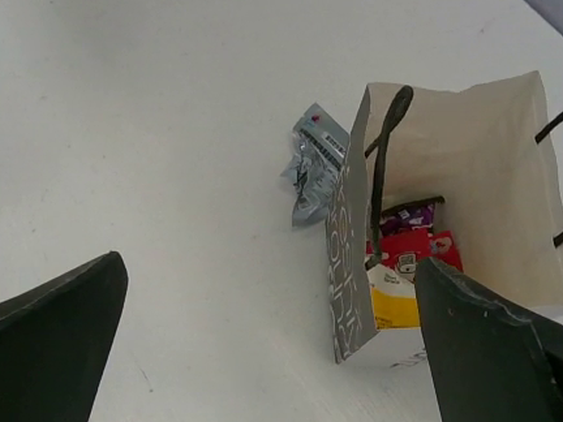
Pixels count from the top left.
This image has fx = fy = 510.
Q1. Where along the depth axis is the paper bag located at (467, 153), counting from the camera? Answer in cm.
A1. 33.8

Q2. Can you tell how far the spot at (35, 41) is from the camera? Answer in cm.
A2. 55.3

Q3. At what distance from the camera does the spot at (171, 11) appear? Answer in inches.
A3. 22.3

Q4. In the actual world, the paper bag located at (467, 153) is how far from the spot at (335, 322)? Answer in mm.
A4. 163

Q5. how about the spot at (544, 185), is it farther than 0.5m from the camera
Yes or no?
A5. no

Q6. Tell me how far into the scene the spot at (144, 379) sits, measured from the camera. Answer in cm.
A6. 42.3

